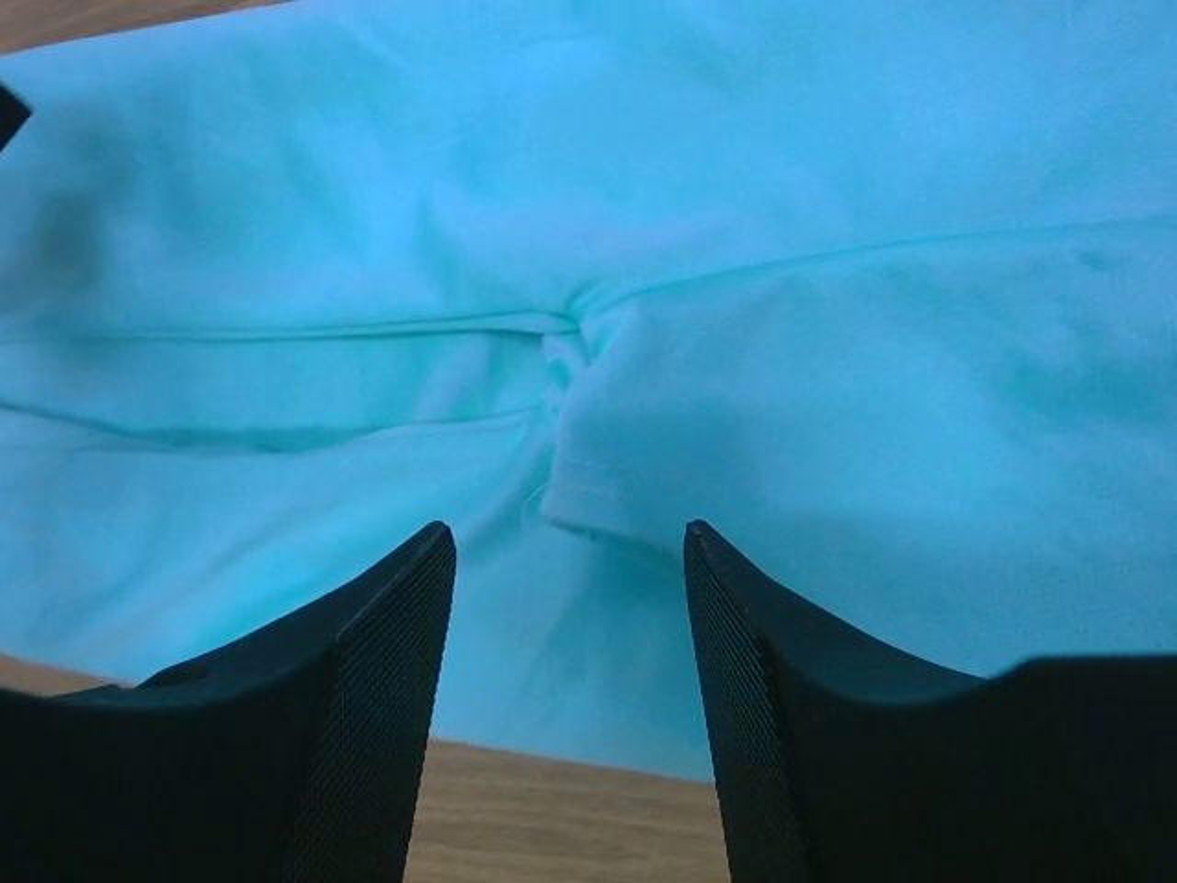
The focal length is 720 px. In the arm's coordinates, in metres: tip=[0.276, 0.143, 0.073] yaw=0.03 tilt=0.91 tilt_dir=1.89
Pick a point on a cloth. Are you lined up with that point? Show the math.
Cloth: pixel (565, 280)
Where the gripper would land if lowered straight down: (628, 517)
Error right in the picture ~ -0.019 m
Error up in the picture ~ 0.065 m
Picture right, in the arm's axes = (cos(yaw), sin(yaw)) = (cos(0.03), sin(0.03)) = (1.000, 0.030)
Picture up, in the arm's axes = (-sin(yaw), cos(yaw)) = (-0.030, 1.000)
Move = error right * picture right + error up * picture up = -0.019 * (1.000, 0.030) + 0.065 * (-0.030, 1.000) = (-0.021, 0.064) m
New position = tip + move = (0.276, 0.143) + (-0.021, 0.064) = (0.255, 0.207) m
Distance to move = sqrt((-0.021)**2 + 0.064**2) = 0.067 m
Lined up (within 0.02 m)? 0.067 >= 0.02, so no
